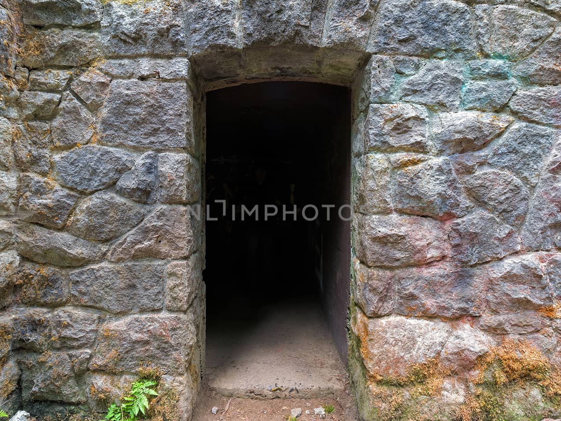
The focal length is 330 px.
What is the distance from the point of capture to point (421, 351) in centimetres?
163

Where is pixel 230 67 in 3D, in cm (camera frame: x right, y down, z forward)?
(-26, -76, 175)

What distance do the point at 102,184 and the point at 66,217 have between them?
0.24 meters

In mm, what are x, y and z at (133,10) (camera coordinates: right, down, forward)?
(-700, -948, 1545)

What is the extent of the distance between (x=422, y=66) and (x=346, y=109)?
69cm

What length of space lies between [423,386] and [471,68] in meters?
1.54

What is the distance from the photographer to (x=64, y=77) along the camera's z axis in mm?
1570

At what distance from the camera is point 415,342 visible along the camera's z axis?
1624mm

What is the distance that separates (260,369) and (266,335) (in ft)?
1.67

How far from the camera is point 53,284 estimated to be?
1600 mm

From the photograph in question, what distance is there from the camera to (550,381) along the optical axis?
1655 millimetres

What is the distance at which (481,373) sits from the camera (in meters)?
1.65

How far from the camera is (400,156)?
1583 millimetres

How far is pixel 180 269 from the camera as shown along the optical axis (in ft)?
5.28

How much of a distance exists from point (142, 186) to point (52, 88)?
0.66 meters

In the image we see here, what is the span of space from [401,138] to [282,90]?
4.71 feet

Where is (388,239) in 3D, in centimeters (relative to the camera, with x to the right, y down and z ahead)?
(51, 14, 159)

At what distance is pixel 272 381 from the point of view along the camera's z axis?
204 centimetres
